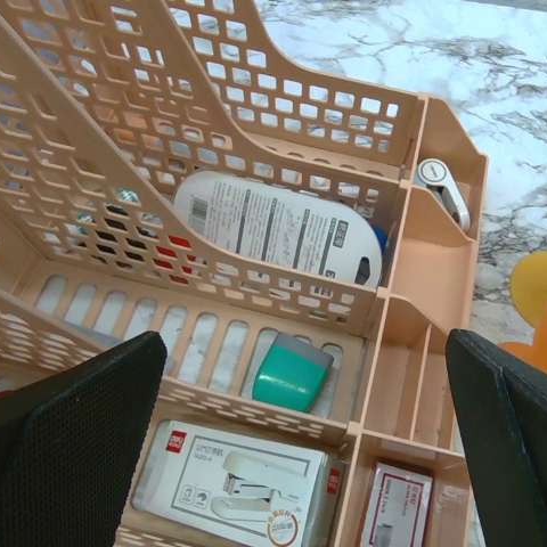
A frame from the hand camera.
### Which horizontal direction in the frame should the gripper slide to line up with the stapler box at (247, 489)?
A. right
B. left
B

### Where is the peach organizer at (37, 114) relative to the stapler box at (247, 489) in the image, left or right?
A. right
B. left
B

### Is advancing the gripper 6.3 cm enough to take its fingertips past the peach organizer at (37, 114)?
A. Yes
B. No
B

### In the image, going from the stapler box at (247, 489) to the peach organizer at (37, 114), is the direction up or down?
A. up
B. down
A

